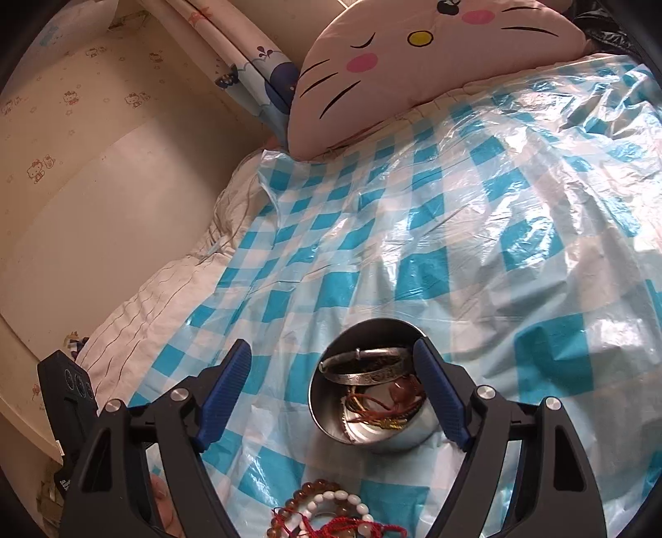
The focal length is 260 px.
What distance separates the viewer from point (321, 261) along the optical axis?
36.8cm

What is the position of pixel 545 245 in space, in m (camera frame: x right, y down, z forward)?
(0.169, -0.026, 0.149)

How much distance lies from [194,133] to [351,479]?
1219 mm

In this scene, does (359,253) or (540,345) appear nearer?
(540,345)

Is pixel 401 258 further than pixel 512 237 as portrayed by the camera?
Yes

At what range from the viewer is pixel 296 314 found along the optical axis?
1.034 ft

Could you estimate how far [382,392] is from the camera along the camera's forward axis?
7.03 inches

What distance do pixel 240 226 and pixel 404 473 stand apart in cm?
67.2

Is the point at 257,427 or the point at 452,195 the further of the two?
the point at 452,195

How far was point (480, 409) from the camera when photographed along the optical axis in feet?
0.215

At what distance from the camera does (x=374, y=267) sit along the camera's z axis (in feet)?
0.928

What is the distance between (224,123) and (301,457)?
130.8 cm

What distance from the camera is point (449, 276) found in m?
0.216

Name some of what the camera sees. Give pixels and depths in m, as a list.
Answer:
- tin [368,417]: 0.167 m

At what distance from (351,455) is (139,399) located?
36.5 cm

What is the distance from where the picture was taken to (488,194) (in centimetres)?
24.4

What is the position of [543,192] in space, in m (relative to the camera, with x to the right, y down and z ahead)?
(0.209, -0.084, 0.176)

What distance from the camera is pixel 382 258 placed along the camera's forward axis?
28.3 centimetres
